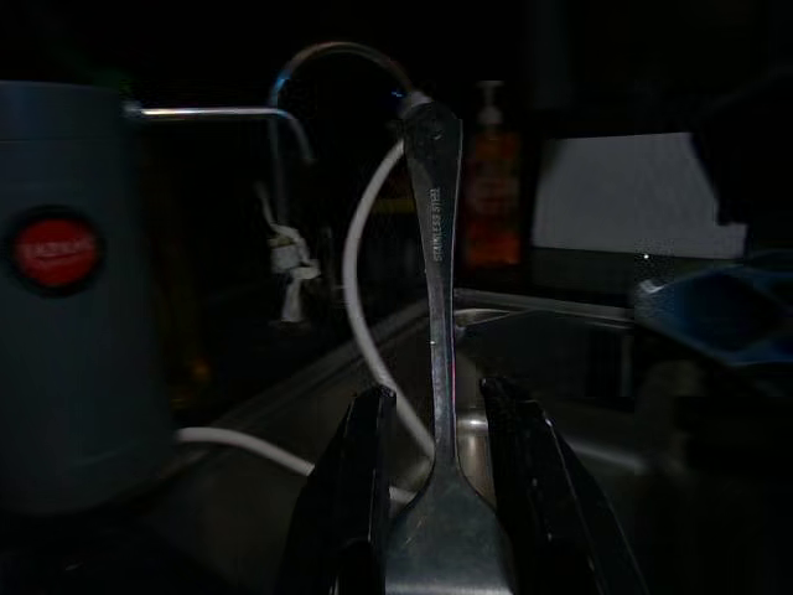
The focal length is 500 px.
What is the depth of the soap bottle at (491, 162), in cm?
69.1
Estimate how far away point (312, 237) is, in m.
0.512
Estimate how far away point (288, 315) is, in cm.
49.6
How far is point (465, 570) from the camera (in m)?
0.077
